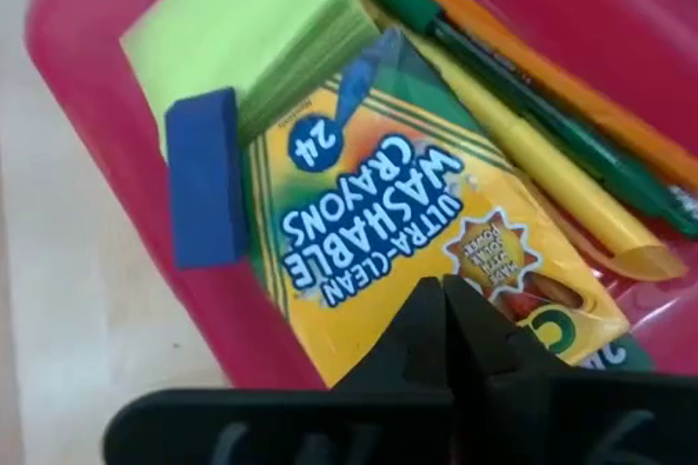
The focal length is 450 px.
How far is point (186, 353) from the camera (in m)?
0.161
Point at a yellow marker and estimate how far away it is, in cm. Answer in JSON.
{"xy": [549, 175], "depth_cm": 13.2}
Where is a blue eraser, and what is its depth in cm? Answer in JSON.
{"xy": [204, 175], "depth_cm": 12.6}
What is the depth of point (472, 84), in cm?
14.2
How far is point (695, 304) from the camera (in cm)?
12.9
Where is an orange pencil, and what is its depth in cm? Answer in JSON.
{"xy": [604, 106], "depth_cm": 13.5}
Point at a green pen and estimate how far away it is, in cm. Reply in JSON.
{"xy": [535, 106], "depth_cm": 13.6}
